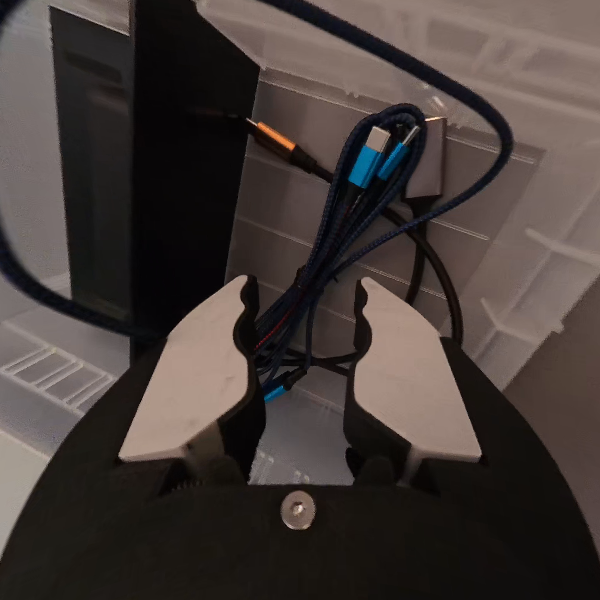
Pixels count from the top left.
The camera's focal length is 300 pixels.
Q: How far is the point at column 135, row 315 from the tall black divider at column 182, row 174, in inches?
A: 2.4
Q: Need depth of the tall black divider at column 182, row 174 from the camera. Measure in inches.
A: 4.8
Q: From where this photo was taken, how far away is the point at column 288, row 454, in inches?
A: 7.2
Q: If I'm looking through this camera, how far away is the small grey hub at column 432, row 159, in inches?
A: 5.0
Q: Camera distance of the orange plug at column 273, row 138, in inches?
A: 5.7
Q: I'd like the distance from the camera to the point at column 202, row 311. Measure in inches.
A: 4.1
